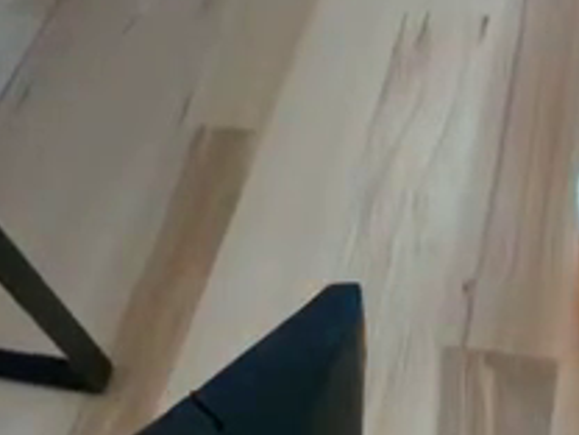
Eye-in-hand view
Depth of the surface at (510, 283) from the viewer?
Roughly 319mm.
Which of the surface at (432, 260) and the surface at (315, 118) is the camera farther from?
I'd go with the surface at (315, 118).
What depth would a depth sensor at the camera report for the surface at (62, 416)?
Maybe 327mm.
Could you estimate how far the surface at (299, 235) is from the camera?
Maybe 350mm.
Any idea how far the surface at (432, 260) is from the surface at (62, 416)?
Somewhere around 141mm.
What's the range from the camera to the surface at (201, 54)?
Somewhere near 417mm.
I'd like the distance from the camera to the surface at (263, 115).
The surface at (263, 115) sits about 389mm away.
